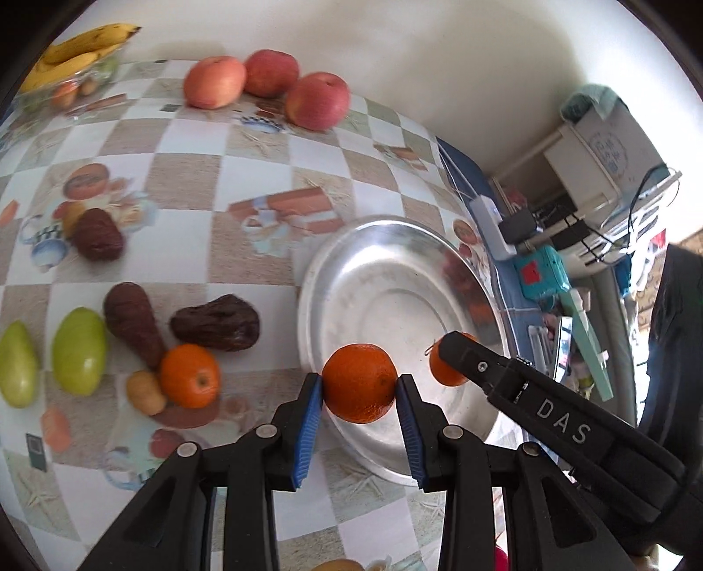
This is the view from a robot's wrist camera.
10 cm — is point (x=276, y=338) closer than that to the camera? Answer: No
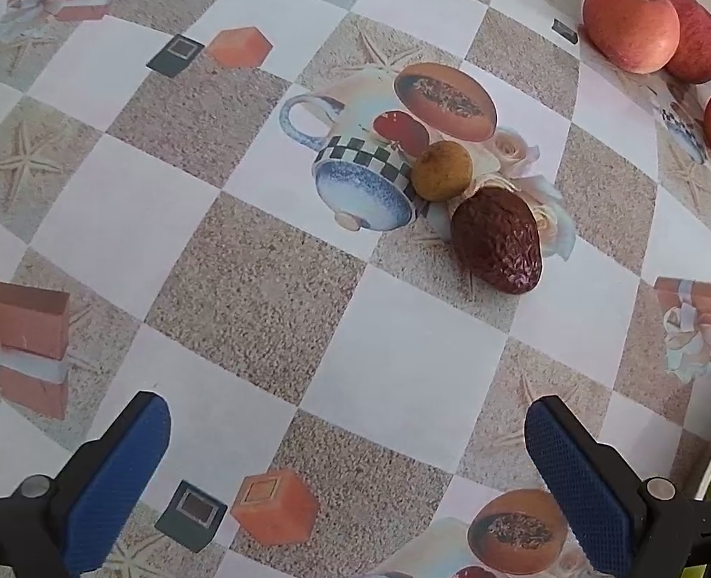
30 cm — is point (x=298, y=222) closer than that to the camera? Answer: Yes
